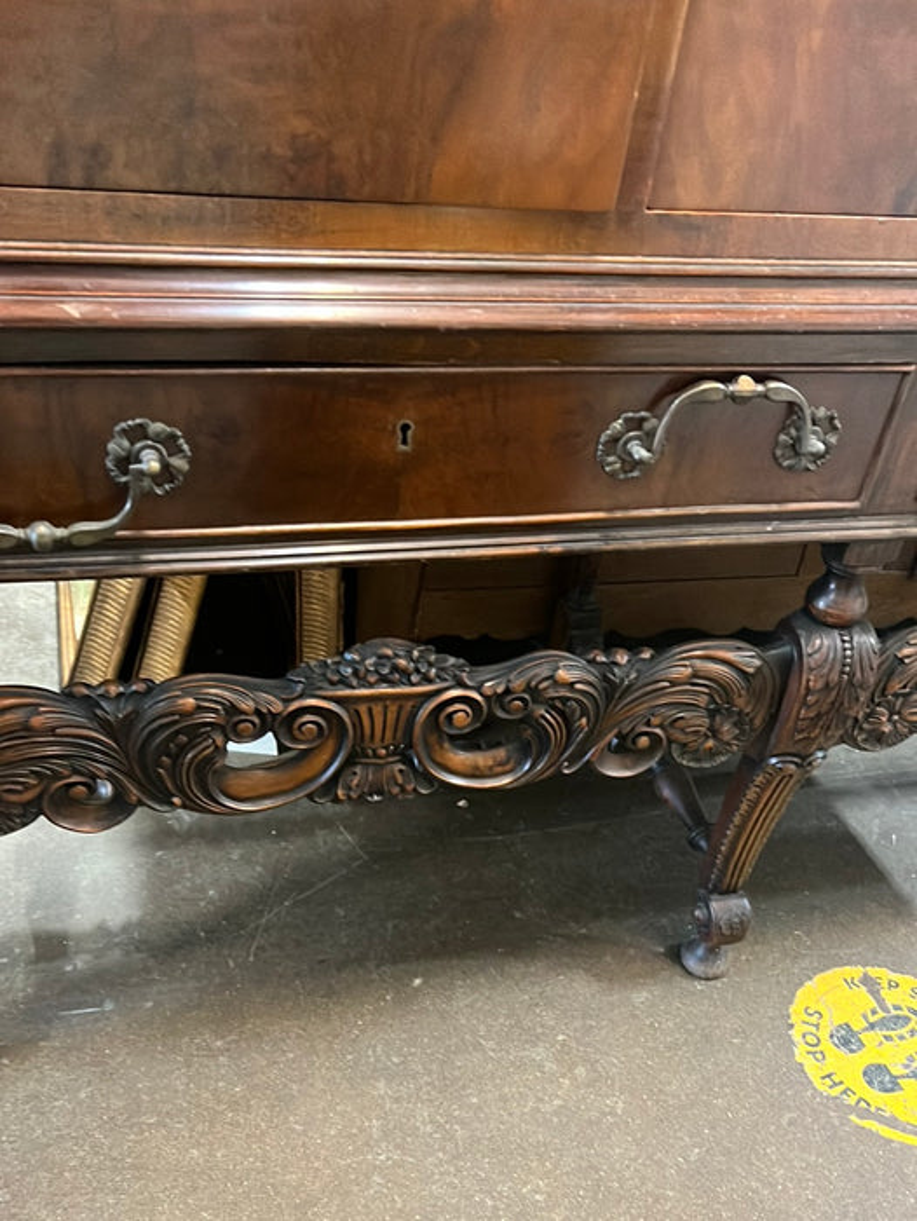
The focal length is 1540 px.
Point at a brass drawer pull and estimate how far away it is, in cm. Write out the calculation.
Position in the image: (652, 429)
Endpoints: (598, 438), (837, 417)
Size in the image = sqrt((837 - 598)^2 + (438 - 417)^2) = 240 px
Actual size ≈ 15.5 cm
Distance = focal length * actual size / size in the image = 1540 * 15.5 / 240 = 99.5 cm
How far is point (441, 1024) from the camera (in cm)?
127.9
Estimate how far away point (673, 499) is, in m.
1.024
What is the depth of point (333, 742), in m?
1.079
